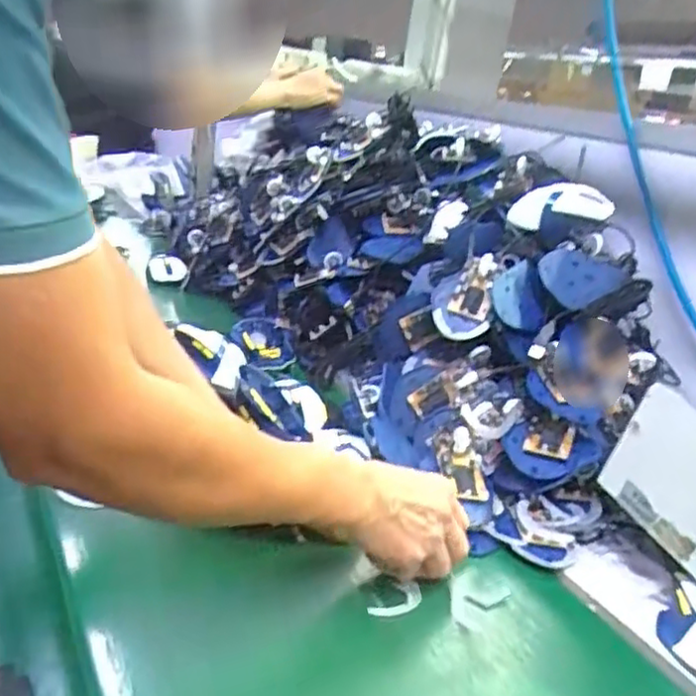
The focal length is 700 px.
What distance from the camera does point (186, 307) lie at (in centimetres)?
133.8

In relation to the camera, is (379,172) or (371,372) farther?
(379,172)

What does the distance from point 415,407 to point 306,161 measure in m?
0.619

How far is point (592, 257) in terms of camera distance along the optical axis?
0.907m

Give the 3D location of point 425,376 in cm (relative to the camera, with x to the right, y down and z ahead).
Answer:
(9.4, 3.4, 83.9)

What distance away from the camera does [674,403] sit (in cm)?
61.8

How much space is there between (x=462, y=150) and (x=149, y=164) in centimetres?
140.9

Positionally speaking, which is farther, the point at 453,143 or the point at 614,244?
the point at 453,143

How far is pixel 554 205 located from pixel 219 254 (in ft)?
2.225

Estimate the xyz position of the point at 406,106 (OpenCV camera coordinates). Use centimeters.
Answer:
(11.1, -45.4, 131.2)

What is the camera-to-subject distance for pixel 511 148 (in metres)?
1.171

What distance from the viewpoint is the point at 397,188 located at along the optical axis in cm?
113.1

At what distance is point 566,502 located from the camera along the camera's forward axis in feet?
2.438

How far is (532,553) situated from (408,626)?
0.145m

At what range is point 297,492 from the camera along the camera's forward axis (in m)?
0.457

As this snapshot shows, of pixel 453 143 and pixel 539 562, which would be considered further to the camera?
pixel 453 143

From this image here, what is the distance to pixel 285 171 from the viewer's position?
1.327 meters

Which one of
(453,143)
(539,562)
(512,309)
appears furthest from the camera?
(453,143)

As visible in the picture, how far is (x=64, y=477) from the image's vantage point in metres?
0.374

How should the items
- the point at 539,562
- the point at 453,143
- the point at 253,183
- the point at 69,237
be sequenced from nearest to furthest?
the point at 69,237, the point at 539,562, the point at 453,143, the point at 253,183

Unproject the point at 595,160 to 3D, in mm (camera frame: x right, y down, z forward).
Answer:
(389, -295, 1095)

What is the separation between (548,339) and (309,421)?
299 millimetres

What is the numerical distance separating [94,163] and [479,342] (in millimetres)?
1834
